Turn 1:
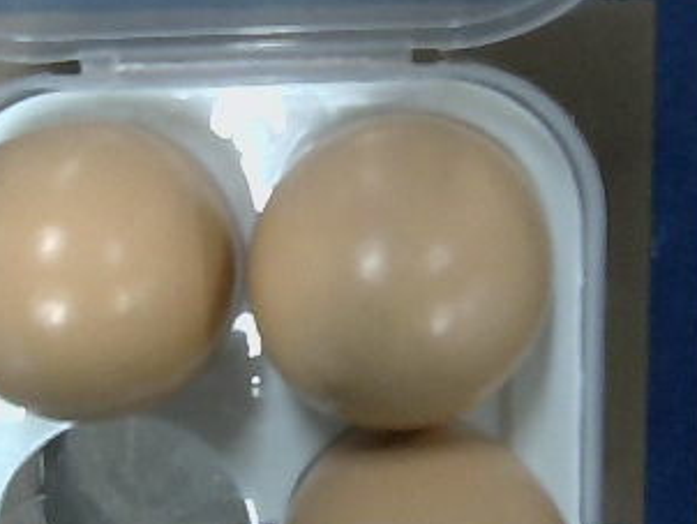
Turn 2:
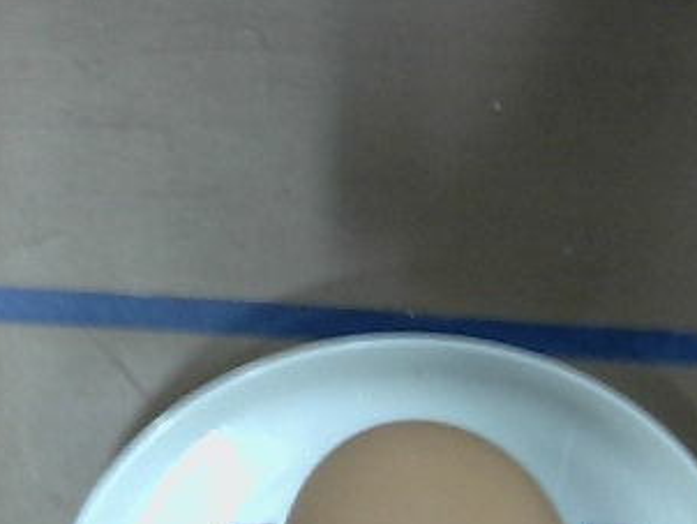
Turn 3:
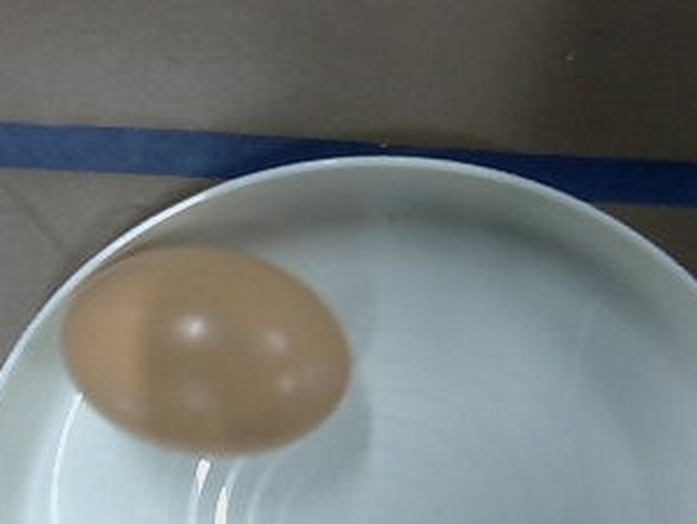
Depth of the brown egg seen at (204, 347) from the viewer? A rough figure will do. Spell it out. two hundred one millimetres
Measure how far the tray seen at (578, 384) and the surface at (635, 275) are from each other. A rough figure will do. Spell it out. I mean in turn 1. thirty-six millimetres
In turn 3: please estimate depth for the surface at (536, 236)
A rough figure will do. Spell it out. two hundred twenty millimetres
